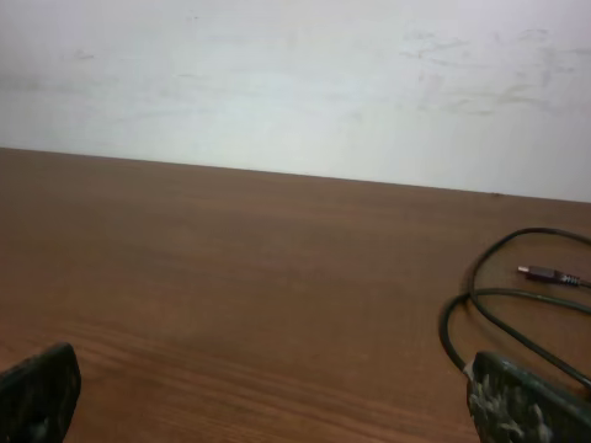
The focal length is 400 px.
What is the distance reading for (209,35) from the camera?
22.80 inches

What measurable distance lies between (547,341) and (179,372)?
11.83 inches

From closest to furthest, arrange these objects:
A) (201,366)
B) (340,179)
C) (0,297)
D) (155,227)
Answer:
(201,366), (0,297), (155,227), (340,179)

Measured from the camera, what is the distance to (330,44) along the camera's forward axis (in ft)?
1.801

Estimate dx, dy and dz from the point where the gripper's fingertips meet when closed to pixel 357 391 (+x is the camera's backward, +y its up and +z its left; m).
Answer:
(-0.198, -0.090, -0.050)

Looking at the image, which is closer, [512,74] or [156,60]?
[512,74]

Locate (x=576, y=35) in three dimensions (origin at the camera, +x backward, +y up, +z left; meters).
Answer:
(-0.482, 0.220, -0.331)

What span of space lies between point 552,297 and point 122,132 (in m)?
0.668

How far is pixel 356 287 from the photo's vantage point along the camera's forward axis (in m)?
0.398

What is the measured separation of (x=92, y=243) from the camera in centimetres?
46.5

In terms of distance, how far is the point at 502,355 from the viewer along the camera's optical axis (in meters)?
0.326

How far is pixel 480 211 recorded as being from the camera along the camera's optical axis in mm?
542

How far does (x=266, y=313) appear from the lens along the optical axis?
36.4 cm

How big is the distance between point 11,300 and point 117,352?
0.143 metres

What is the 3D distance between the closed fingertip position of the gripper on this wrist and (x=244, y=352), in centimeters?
24.1

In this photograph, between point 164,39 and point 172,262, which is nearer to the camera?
point 172,262

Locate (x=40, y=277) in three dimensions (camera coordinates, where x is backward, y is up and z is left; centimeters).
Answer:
(-40.6, -5.9, 26.9)

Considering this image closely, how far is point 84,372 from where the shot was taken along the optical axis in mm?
302

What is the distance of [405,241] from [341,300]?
0.447 feet

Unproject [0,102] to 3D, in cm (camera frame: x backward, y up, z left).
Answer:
(-72.4, 22.5, 55.8)

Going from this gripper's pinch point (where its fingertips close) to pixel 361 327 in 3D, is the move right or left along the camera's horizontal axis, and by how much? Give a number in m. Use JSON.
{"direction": "right", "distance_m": 0.061}

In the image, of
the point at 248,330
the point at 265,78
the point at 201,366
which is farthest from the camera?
the point at 265,78

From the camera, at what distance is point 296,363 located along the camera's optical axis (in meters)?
0.315

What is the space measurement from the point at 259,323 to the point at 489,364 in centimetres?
28.1

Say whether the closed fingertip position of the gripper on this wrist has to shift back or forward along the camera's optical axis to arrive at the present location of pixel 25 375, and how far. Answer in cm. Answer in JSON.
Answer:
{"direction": "back", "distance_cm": 2.2}

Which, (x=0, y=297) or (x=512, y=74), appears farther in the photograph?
(x=512, y=74)

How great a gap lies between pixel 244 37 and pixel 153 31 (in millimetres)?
147
